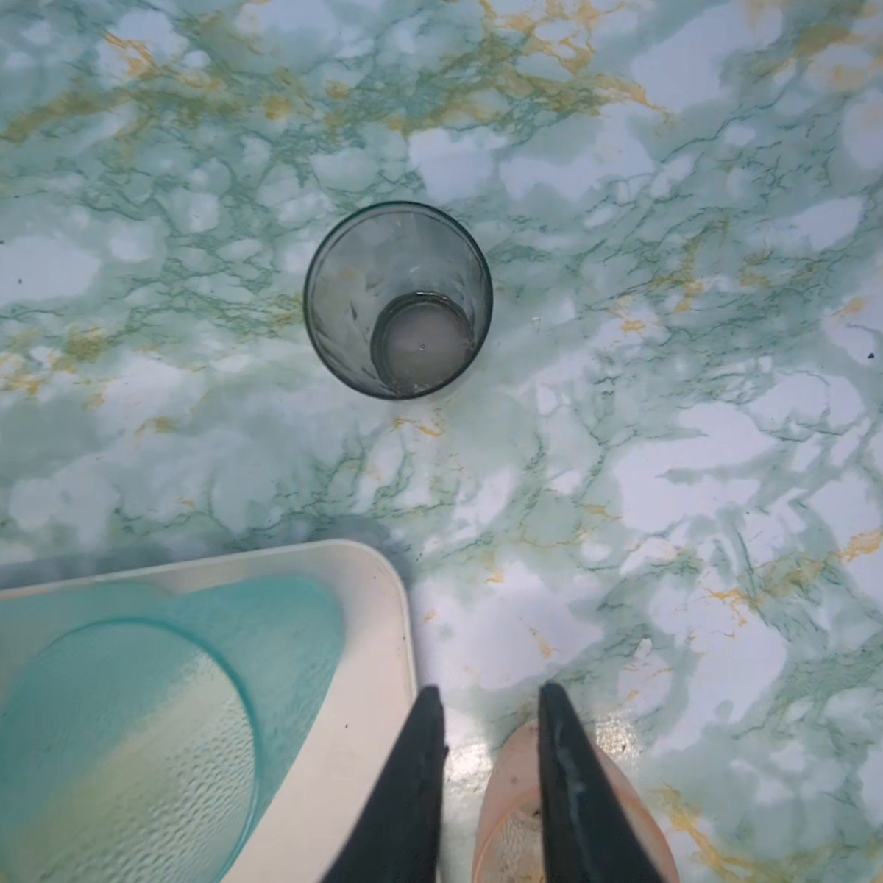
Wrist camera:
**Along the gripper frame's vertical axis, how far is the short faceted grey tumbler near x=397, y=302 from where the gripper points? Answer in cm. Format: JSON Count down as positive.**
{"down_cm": -2.7}

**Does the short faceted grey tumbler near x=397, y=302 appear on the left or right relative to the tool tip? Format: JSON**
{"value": "left"}

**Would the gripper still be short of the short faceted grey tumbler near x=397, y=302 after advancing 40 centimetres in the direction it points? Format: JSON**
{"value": false}

